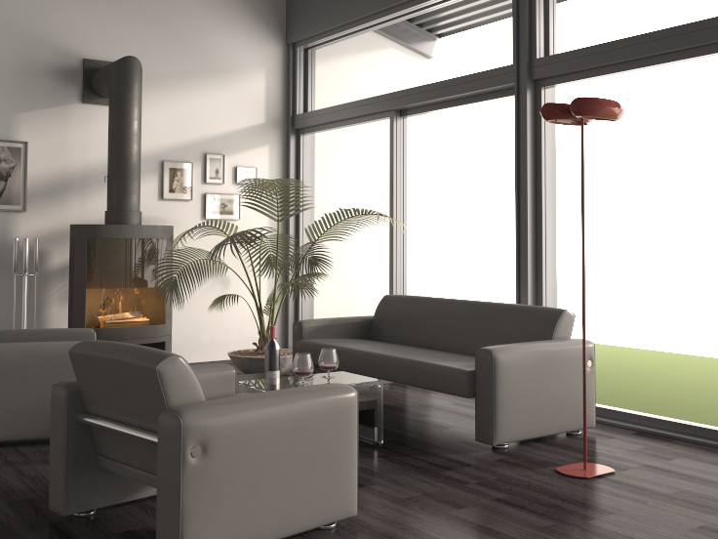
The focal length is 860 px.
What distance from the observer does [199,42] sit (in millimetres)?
7948

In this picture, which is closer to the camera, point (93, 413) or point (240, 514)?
point (240, 514)

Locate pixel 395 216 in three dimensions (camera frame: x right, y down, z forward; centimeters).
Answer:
(31, -45, 723)

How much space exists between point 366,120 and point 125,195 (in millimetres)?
2148

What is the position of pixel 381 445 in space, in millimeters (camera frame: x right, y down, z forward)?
(125, 950, 4780)

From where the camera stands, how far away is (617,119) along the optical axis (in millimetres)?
4152

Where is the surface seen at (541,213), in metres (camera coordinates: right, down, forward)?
(1.24, -0.38, 5.85)

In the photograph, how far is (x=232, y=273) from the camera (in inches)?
324

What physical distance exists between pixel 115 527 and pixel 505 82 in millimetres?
4006

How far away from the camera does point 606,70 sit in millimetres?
5369

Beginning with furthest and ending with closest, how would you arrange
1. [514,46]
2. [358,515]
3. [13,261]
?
1. [13,261]
2. [514,46]
3. [358,515]

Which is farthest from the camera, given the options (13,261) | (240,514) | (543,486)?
(13,261)

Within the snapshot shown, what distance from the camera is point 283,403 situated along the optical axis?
3.18 meters

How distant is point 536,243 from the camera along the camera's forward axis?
5.89m

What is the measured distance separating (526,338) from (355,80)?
4.55 meters

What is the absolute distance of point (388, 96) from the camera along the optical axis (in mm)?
7162

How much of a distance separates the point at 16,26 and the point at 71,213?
63.1 inches

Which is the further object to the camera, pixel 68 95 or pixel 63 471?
pixel 68 95

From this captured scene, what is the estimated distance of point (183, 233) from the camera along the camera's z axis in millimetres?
7927

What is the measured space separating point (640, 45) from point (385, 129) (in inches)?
171

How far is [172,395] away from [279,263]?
5.22m

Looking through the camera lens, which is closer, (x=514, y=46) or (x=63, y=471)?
(x=63, y=471)

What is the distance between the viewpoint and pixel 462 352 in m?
5.67
